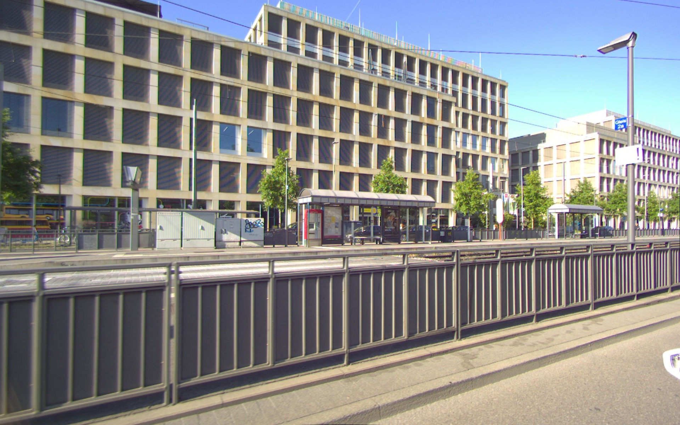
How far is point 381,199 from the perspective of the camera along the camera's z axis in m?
19.7

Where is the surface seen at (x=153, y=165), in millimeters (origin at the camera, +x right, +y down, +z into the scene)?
(-17099, -4256, 31457)

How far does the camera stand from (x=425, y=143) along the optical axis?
47954 mm

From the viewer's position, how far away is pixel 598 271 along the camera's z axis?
18.0 ft

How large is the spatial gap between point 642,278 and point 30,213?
120 feet

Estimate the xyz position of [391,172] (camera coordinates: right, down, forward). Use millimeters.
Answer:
(5040, -4274, 36269)

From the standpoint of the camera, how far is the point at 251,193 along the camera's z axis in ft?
117

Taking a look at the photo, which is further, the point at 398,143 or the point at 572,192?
the point at 572,192

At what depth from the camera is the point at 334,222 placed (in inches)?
792

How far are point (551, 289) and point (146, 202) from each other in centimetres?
3356

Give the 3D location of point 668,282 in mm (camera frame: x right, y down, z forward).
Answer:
(6303, 1260, 6749)

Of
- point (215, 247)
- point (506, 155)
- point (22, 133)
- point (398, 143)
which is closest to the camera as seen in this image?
point (215, 247)

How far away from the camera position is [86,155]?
1152 inches

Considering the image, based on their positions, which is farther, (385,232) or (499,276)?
(385,232)

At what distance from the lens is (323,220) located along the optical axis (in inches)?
779

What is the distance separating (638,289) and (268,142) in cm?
3439

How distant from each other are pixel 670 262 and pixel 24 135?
124 ft

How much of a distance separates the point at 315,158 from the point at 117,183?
19.1 metres

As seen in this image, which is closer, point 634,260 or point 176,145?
point 634,260

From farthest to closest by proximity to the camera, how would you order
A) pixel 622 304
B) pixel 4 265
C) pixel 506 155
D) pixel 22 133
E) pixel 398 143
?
pixel 506 155, pixel 398 143, pixel 22 133, pixel 4 265, pixel 622 304

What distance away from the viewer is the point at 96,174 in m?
29.6

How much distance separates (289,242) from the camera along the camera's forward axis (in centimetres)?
1901

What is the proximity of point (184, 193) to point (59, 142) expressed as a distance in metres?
9.93
